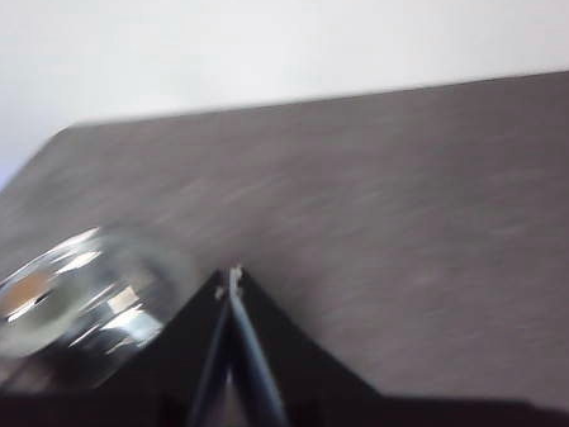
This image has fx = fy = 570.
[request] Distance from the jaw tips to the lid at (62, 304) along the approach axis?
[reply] 25.0 cm
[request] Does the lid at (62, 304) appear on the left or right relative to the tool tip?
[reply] Left
